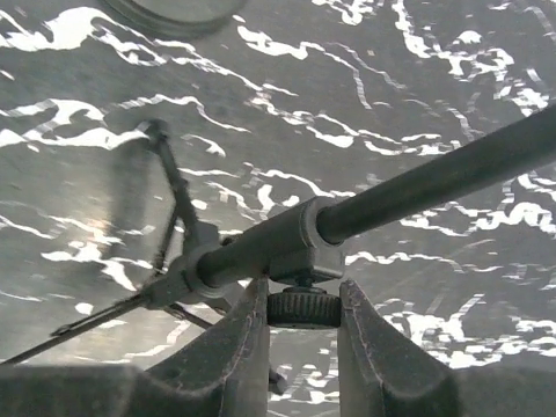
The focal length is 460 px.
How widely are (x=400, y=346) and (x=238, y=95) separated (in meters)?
0.25

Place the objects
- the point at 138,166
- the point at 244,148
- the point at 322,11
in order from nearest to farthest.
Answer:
the point at 138,166, the point at 244,148, the point at 322,11

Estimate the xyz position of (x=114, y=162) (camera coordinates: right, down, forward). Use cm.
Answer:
(-9.6, -2.7, 27.4)

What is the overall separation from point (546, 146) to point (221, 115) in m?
0.25

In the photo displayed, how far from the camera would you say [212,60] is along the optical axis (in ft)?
1.00

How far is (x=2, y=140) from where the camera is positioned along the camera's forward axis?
249mm

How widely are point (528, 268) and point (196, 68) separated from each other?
0.39m

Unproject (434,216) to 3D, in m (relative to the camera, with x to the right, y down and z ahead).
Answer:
(0.141, 0.007, 0.400)

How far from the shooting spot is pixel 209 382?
6.8 cm

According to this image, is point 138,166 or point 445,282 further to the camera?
point 445,282

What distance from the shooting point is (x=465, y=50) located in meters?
0.43

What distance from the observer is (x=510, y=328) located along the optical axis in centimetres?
44.6

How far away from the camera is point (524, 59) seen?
0.47 m

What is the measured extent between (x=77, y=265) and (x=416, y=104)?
0.969ft

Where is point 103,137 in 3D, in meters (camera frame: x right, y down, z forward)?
(-0.101, -0.041, 0.272)

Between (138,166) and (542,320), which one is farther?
(542,320)

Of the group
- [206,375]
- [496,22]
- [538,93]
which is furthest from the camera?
[538,93]

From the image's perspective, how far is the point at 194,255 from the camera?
17.7 centimetres

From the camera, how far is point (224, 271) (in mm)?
158

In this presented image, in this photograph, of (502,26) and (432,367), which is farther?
(502,26)

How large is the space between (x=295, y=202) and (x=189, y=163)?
8.1 centimetres

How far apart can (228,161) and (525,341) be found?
0.37 meters

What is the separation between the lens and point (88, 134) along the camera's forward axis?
0.882 ft
